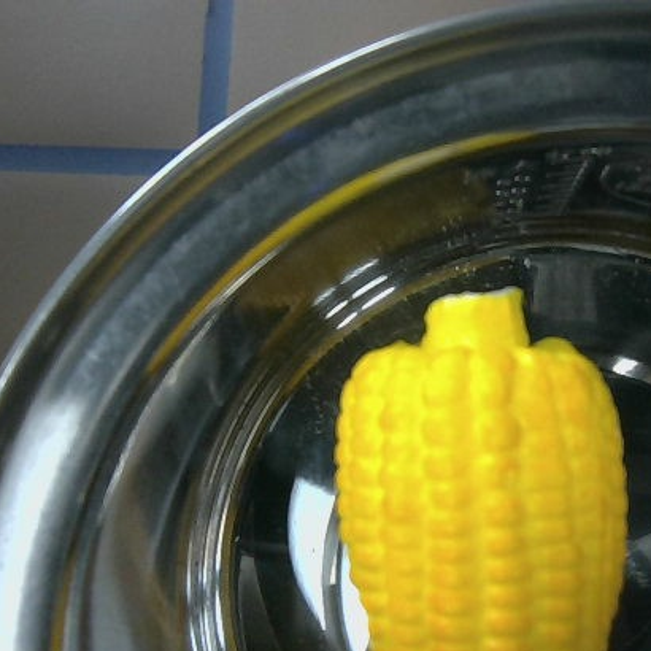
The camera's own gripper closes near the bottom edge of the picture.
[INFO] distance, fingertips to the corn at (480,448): 0.063 m
